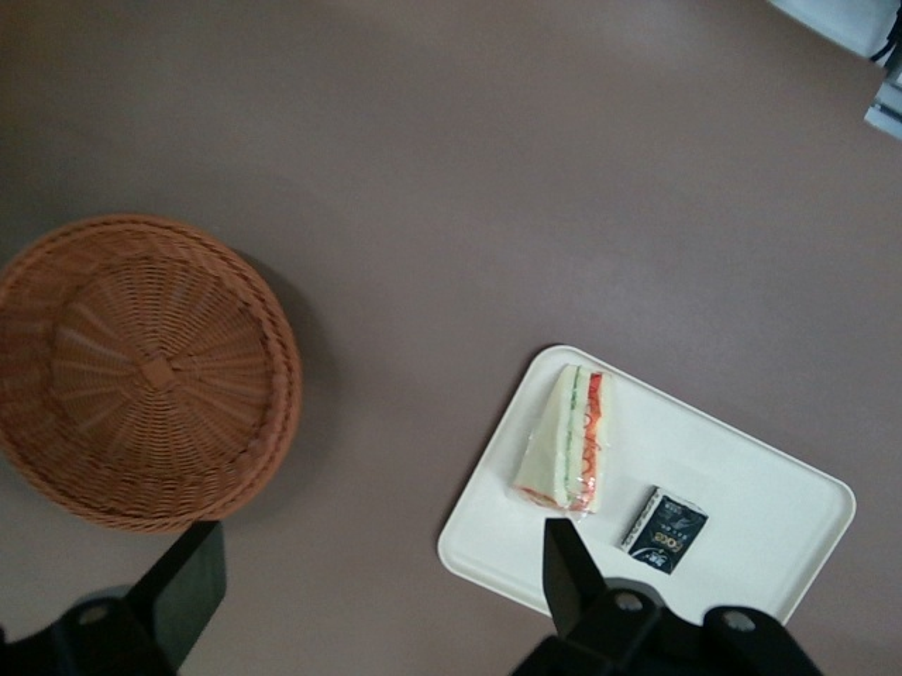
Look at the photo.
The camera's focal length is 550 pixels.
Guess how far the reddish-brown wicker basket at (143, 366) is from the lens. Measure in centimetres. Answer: 52.8 centimetres
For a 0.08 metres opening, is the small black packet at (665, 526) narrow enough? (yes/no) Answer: Yes
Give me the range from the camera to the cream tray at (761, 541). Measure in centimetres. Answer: 57.2 centimetres
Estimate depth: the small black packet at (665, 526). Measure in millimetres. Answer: 545 millimetres
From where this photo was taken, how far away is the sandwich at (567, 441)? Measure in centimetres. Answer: 49.2 centimetres
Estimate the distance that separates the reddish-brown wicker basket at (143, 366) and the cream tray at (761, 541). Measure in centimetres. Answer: 65.5 centimetres
